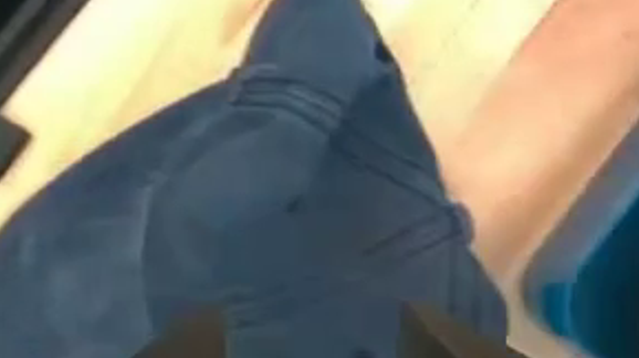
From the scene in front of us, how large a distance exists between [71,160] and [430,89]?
0.496ft

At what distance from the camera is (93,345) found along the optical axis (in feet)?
0.793

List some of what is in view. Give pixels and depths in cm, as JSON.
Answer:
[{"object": "blue denim hat", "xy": [215, 248], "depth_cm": 25.3}]

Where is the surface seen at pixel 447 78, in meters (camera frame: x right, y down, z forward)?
(0.052, -0.041, 0.301)

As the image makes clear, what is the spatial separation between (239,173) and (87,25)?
0.336ft

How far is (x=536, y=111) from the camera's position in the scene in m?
0.302

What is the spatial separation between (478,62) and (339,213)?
0.089m

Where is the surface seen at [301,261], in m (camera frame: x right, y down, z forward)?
(-0.007, 0.031, 0.263)

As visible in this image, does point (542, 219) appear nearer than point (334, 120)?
No

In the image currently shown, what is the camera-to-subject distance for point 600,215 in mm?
249

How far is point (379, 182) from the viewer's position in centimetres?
27.7

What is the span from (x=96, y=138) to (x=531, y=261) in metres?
0.185

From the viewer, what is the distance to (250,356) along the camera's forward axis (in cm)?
24.5

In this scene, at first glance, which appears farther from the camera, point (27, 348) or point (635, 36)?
point (635, 36)

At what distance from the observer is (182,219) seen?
0.813 feet

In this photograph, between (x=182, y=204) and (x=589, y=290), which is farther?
(x=589, y=290)

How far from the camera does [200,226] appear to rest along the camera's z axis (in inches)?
9.85

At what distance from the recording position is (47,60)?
29.4 cm
